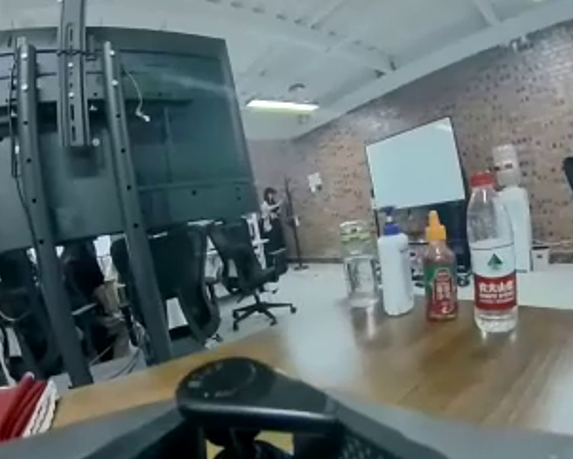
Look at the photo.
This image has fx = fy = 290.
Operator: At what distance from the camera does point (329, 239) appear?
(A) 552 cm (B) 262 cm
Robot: (A) 552 cm
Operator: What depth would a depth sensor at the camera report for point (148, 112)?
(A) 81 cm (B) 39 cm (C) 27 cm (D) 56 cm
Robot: (A) 81 cm
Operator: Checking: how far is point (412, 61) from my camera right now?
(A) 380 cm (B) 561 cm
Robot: (A) 380 cm
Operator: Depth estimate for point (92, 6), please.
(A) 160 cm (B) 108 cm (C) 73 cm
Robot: (A) 160 cm
